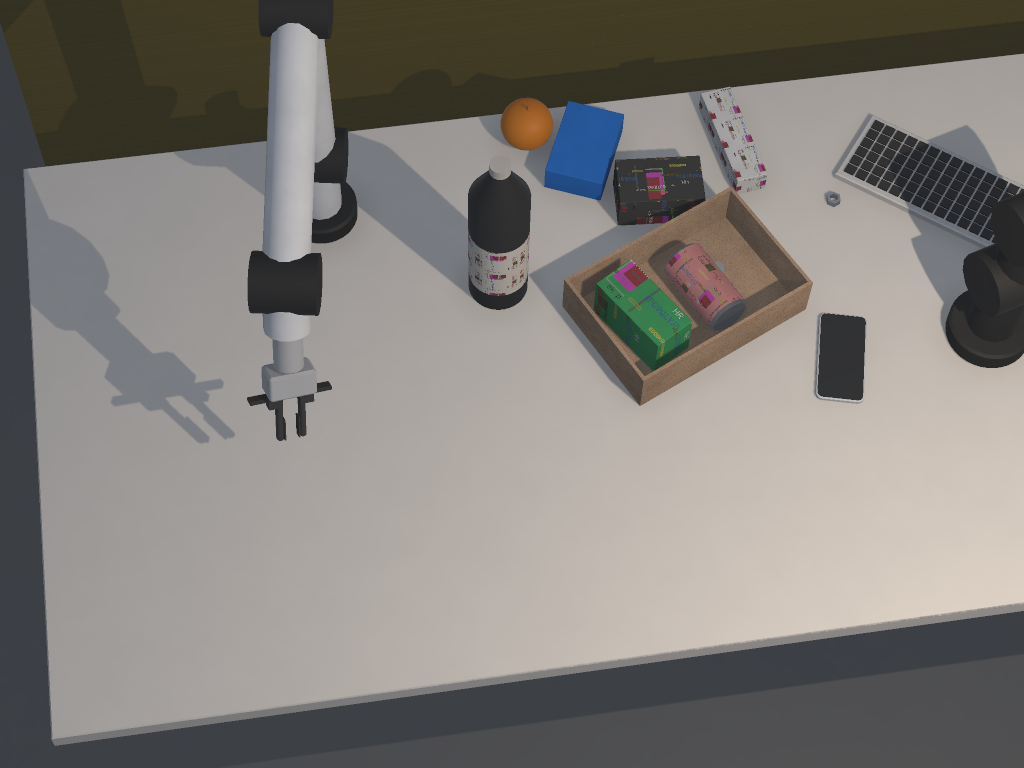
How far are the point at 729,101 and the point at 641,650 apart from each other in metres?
0.904

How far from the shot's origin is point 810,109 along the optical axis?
3262mm

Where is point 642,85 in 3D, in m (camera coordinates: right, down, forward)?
(0.226, -0.516, 3.606)

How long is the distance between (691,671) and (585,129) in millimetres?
1091

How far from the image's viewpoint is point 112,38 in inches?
129.26

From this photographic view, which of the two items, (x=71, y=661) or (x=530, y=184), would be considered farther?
(x=530, y=184)

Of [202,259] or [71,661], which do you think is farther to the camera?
[202,259]

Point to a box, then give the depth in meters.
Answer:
(656, 188), 3.111 meters

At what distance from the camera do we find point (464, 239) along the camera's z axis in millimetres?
3136

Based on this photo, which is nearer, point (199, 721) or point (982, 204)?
point (199, 721)

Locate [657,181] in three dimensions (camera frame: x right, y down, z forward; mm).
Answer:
(217, -303, 3117)

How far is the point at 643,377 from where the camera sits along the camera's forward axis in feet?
9.647

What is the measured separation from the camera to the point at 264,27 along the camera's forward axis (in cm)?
268.0

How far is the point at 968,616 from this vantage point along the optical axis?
9.433 feet

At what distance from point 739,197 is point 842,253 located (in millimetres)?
184

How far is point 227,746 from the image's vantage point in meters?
3.671

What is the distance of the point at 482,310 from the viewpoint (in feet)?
10.094

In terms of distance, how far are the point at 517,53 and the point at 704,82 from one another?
14.18 inches
